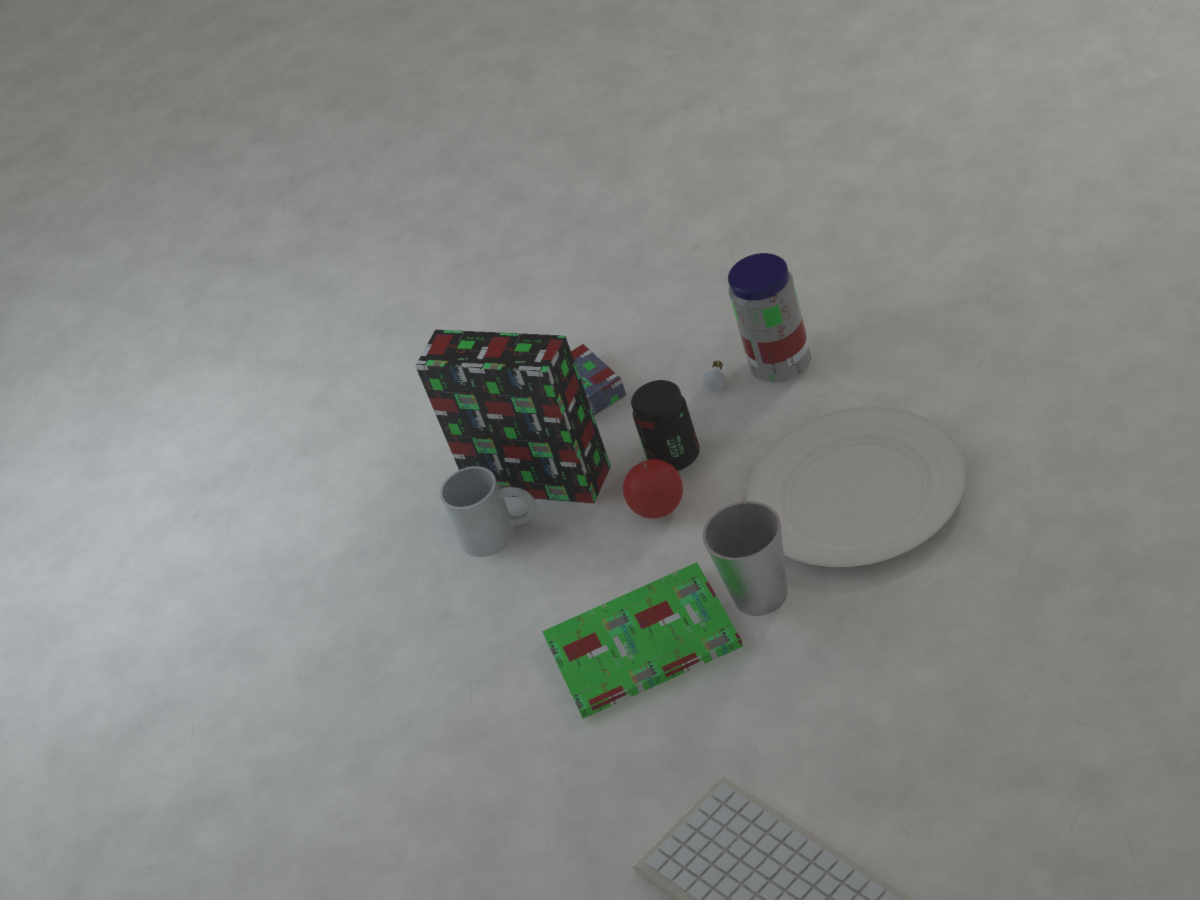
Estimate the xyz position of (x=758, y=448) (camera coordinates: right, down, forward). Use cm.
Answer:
(18.1, -0.2, 236.0)

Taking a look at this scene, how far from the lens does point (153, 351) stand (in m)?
2.782

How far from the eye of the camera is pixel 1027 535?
216.7 cm

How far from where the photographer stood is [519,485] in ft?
7.820

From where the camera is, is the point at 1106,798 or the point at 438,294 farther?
the point at 438,294

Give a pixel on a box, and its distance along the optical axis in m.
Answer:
(516, 411), 2.288 m

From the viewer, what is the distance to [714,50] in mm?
2959

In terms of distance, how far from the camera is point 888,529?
2216mm

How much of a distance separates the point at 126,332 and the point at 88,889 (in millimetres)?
928

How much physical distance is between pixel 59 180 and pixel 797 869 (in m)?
1.778

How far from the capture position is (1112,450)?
2222 mm

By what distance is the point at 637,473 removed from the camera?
2.292m

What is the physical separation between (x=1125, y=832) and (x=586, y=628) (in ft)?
2.006

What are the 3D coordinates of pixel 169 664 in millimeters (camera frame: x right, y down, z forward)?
(-488, 243, 2350)

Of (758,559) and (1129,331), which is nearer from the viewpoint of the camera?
(758,559)

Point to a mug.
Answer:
(482,510)

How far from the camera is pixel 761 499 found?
7.488 feet

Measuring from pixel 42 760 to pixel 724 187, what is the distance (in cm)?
112.7
